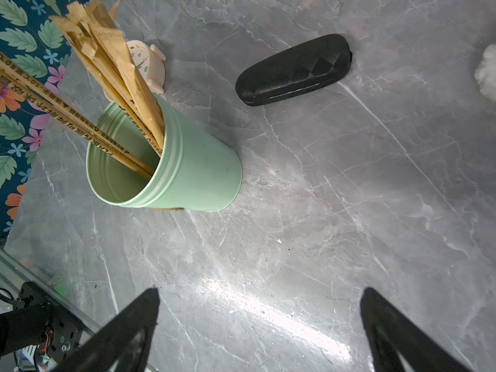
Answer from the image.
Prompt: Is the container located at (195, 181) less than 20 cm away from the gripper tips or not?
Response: Yes

